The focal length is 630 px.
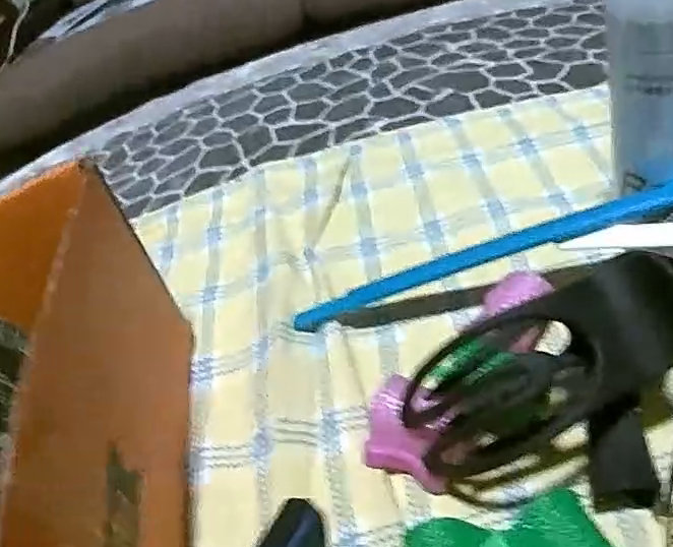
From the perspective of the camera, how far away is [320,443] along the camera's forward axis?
0.669ft

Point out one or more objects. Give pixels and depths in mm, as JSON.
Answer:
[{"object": "orange cardboard box", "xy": [105, 343], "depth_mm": 181}, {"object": "blue comb", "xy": [512, 242], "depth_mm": 216}, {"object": "bottle", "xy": [655, 68], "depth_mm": 177}, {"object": "pink roller", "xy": [395, 437], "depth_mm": 182}]

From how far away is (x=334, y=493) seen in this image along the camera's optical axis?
7.37 inches

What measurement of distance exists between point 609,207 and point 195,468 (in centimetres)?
17.3

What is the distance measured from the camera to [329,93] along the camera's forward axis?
1.403 ft

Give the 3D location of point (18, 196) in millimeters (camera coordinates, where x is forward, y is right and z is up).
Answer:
(221, -125, 32)

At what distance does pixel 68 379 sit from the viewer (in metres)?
0.151

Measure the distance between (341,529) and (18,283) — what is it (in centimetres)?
16.7

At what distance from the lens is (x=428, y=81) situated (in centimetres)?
40.0

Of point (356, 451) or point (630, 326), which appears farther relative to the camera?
point (356, 451)

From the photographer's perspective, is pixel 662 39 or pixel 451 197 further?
pixel 451 197

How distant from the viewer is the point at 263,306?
26.8 centimetres

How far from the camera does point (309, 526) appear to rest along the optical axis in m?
0.103

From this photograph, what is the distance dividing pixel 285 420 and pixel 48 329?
9.6cm

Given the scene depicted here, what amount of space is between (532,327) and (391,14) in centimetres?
86.1

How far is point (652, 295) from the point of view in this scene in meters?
0.146

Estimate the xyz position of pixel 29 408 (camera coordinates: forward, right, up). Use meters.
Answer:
(0.128, -0.071, -0.027)

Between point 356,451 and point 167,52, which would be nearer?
point 356,451
